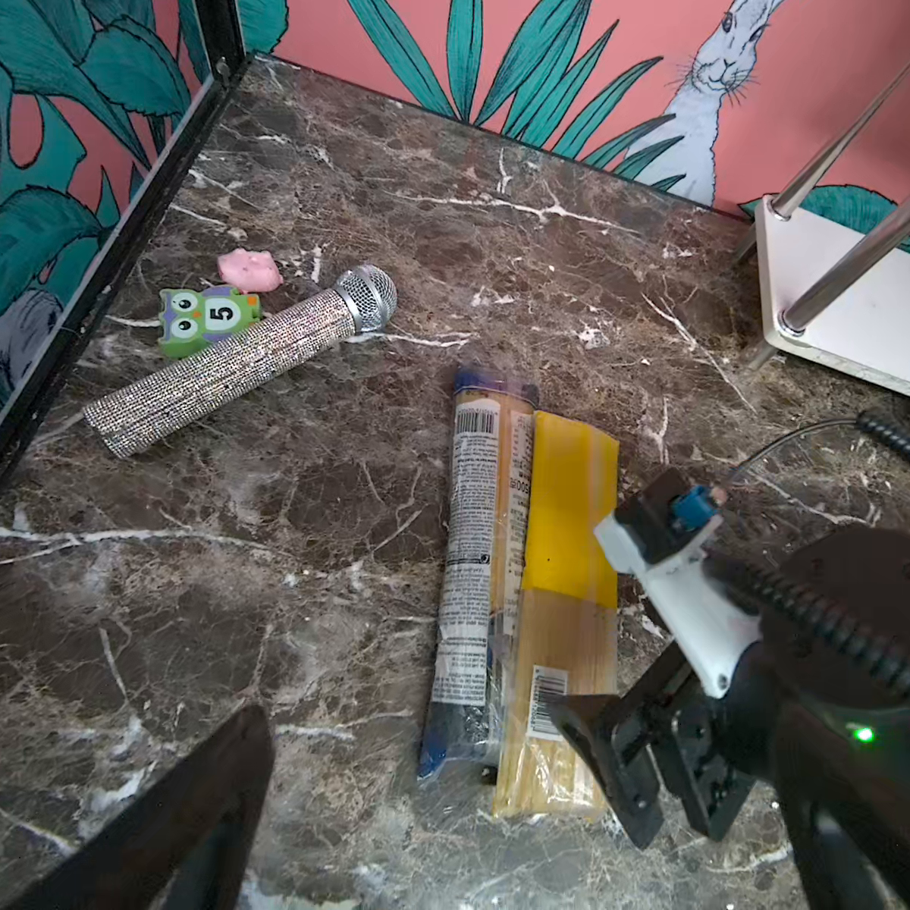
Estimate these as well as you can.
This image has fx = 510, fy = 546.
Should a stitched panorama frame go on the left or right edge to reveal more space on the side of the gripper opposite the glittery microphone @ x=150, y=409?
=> right
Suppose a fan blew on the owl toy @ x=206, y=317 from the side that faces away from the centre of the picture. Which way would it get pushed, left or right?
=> right
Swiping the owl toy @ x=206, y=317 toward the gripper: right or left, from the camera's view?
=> right
